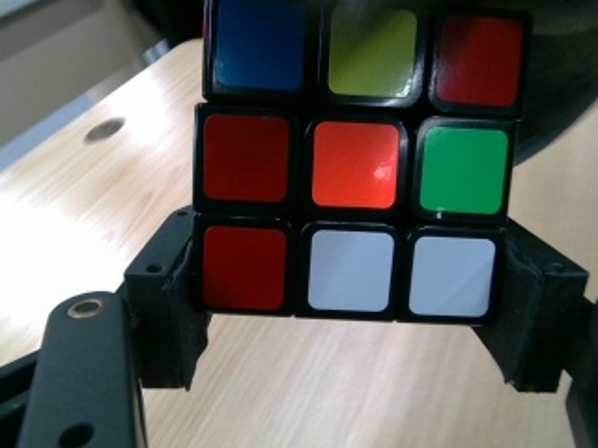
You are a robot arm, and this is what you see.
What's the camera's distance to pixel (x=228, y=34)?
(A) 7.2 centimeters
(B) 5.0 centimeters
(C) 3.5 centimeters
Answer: A
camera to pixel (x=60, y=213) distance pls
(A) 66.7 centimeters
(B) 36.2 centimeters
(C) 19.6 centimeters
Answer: B
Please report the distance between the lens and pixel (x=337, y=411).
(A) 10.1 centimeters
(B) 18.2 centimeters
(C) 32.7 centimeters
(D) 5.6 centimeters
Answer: B
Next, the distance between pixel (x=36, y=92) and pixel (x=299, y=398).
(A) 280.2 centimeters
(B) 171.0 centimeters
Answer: B
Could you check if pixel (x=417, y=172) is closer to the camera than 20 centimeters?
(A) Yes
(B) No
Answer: A
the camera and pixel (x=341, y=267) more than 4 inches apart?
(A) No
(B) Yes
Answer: A
